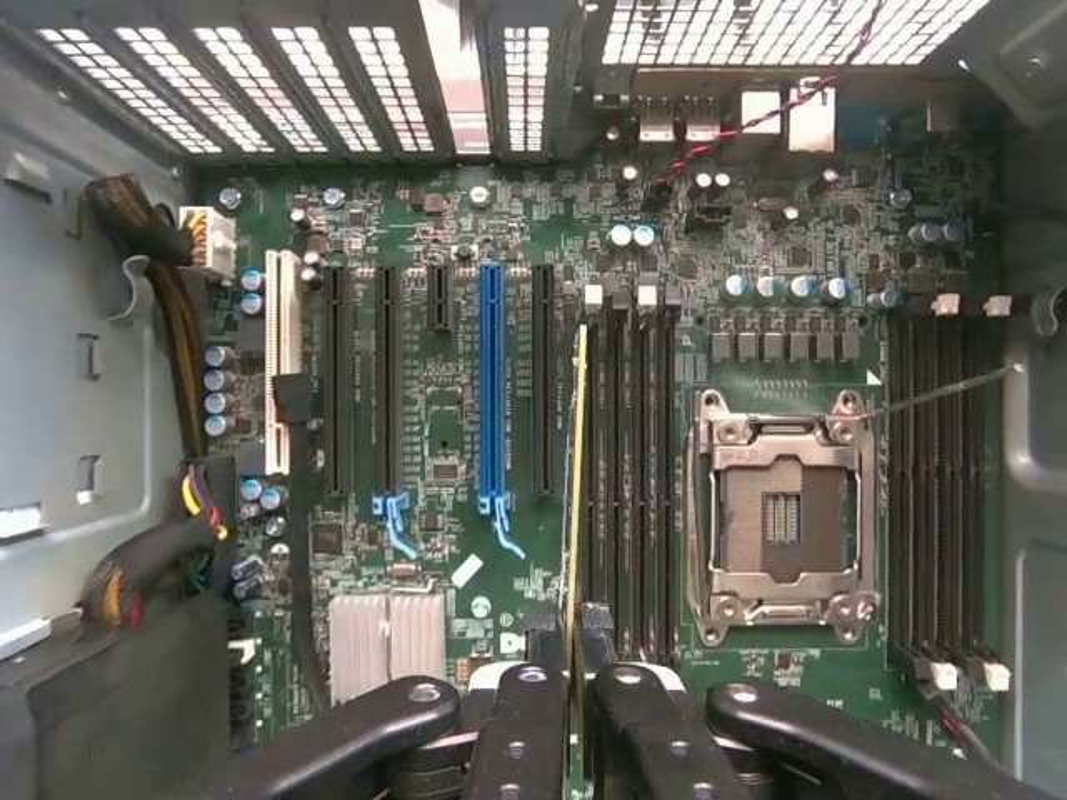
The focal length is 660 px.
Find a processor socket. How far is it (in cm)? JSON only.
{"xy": [786, 519], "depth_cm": 26.2}
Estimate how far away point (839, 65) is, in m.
0.227
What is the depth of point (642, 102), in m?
0.247
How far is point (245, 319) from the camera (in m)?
0.258
